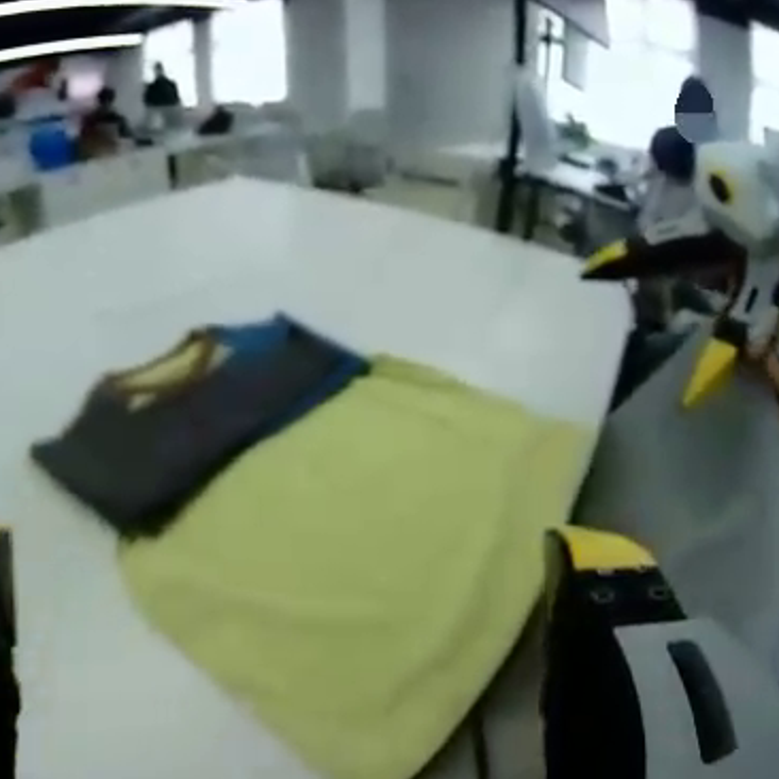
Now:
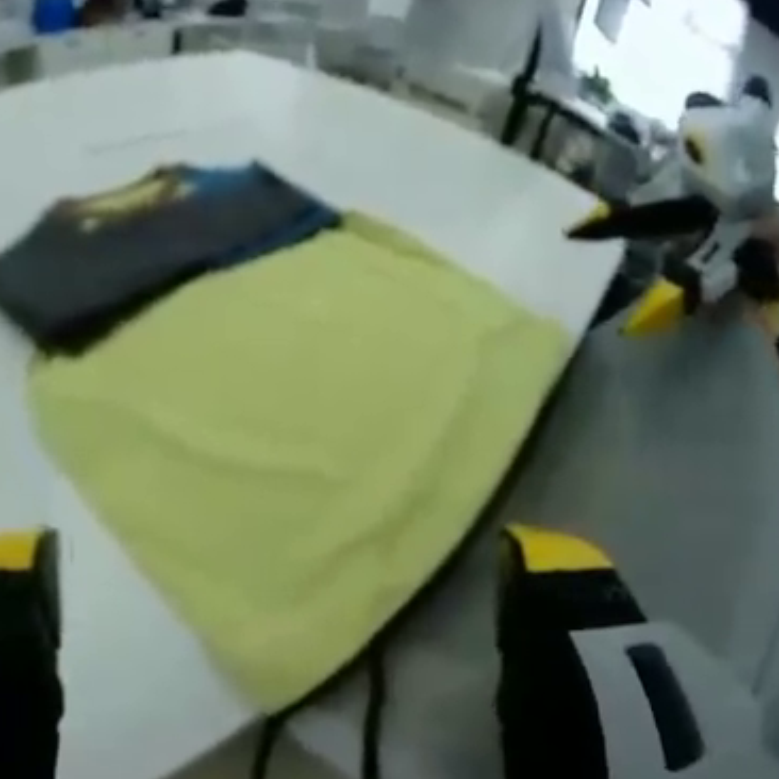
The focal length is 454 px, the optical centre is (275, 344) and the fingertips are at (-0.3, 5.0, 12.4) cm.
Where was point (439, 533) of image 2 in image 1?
[493, 646]
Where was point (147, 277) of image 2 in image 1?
[205, 456]
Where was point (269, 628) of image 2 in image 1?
[364, 743]
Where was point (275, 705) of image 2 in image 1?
out of view
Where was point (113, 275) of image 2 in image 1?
[173, 456]
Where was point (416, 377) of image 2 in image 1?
[457, 513]
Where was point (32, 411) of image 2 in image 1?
[131, 595]
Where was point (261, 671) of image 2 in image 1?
[362, 776]
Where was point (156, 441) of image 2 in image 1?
[245, 610]
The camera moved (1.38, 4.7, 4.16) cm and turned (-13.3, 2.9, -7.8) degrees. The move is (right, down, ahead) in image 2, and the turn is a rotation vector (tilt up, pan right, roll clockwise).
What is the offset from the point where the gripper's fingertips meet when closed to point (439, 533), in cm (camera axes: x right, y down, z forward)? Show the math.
Match in image 1: (493, 646)
Lens distortion: too large to triangulate
Depth ≈ 21.7 cm
Right of the camera ≈ 8.8 cm
Down from the camera ≈ 10.1 cm
From the fingertips = (right, down, depth) - fingertips = (8.8, 10.1, 21.7) - (-0.3, 5.0, 12.4) = (9.1, 5.1, 9.3) cm
Between the fingers? no
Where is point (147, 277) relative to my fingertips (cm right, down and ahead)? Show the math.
Match in image 1: (205, 456)
Lens distortion: too large to triangulate
Depth ≈ 32.5 cm
Right of the camera ≈ -9.5 cm
Down from the camera ≈ -5.0 cm
From the fingertips = (right, down, depth) - fingertips = (-9.5, -5.0, 32.5) - (-0.3, 5.0, 12.4) = (-9.2, -10.0, 20.1) cm
Between the fingers? no
